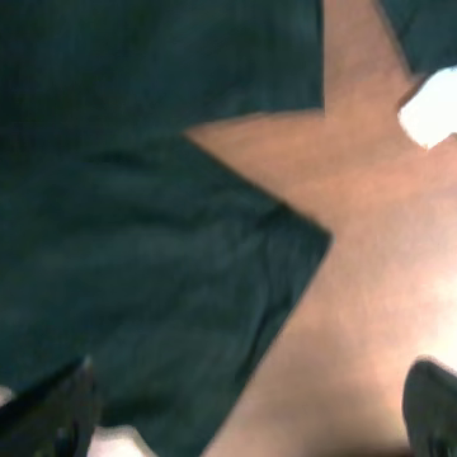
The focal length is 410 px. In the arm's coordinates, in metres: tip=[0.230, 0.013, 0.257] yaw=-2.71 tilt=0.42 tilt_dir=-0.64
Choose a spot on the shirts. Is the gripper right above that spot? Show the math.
Shirts: at (274, 254)
Spot straight below the gripper: (317, 247)
Error right in the image ≈ -0.038 m
Error up in the image ≈ -0.008 m
Image right, in the arm's axes = (cos(yaw), sin(yaw)) = (cos(-2.71), sin(-2.71)) = (-0.908, -0.418)
Image up, in the arm's axes = (-sin(yaw), cos(yaw)) = (0.418, -0.908)
Move = error right · image right + error up · image up = -0.038 · (-0.908, -0.418) + (-0.008) · (0.418, -0.908) = (0.031, 0.023) m
New position = tip + move = (0.230, 0.013) + (0.031, 0.023) = (0.261, 0.036) m
Length of the move = √(0.031² + 0.023²) = 0.039 m
Lined up (within 0.02 m)? 0.039 ≥ 0.02, so no
